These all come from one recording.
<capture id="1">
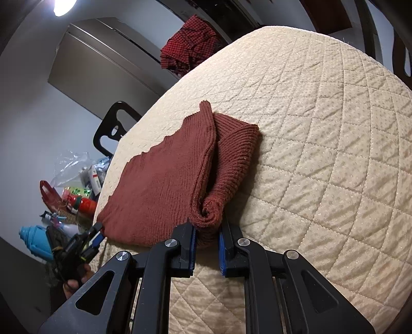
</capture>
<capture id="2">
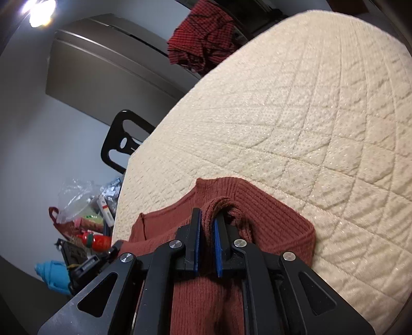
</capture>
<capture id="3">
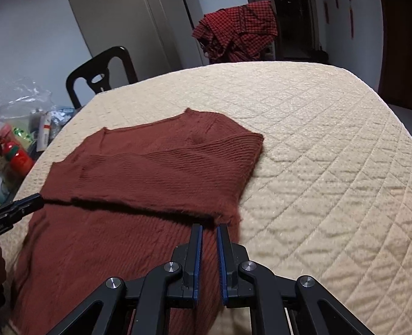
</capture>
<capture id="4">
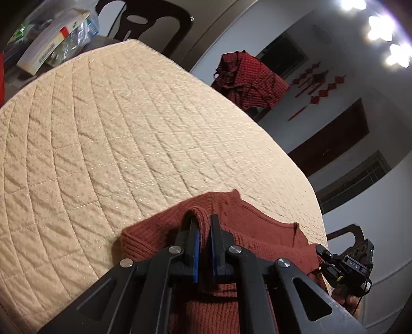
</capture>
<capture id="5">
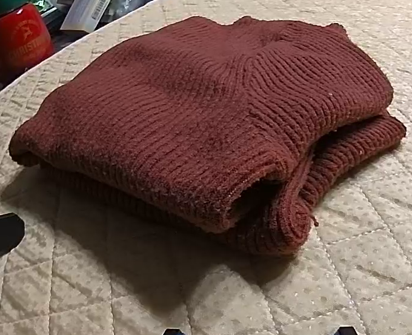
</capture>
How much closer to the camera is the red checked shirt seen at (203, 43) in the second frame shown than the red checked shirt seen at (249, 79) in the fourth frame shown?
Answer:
14.2 centimetres.
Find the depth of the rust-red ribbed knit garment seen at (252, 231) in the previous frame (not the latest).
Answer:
About 19.1 centimetres.
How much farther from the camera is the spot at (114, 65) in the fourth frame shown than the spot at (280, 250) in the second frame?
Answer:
10.4 centimetres.
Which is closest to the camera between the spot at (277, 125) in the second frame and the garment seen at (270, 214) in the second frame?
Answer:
The garment seen at (270, 214) in the second frame.
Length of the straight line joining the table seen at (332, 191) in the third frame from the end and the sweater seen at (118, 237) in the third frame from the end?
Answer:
About 20.6 centimetres.
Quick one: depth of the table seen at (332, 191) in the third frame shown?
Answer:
About 14.3 centimetres.
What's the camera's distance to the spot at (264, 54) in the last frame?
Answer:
About 20.2 centimetres.
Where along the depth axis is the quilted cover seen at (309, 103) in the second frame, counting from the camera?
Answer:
About 11.9 centimetres.
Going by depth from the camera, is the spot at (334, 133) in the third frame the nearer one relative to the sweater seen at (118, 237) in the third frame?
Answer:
No.
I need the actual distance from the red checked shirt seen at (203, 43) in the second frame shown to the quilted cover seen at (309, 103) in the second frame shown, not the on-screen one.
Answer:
About 83.7 centimetres.
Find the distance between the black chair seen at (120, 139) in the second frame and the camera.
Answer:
About 78.3 centimetres.
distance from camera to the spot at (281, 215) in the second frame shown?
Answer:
About 10.2 centimetres.
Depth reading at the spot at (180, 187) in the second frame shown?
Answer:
About 24.5 centimetres.
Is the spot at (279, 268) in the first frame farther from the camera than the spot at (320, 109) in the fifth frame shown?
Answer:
No.
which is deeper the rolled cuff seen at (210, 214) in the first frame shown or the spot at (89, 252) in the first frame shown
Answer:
The spot at (89, 252) in the first frame shown.
